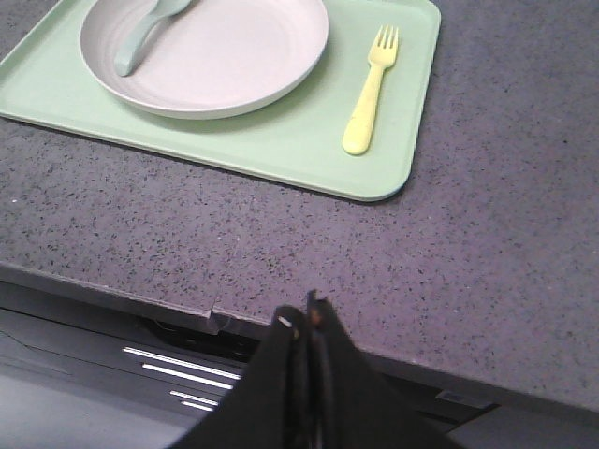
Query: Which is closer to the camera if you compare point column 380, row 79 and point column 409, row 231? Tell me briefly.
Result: Point column 409, row 231, it seems.
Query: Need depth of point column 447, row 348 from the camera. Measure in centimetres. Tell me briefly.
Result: Close to 29.4cm.
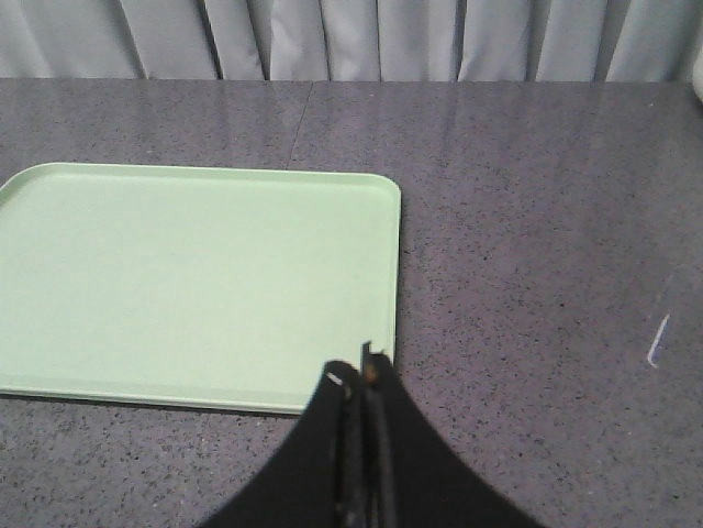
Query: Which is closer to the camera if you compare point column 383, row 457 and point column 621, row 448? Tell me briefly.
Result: Point column 383, row 457, it seems.
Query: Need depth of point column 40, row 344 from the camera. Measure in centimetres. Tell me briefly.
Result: Close to 37.6cm.
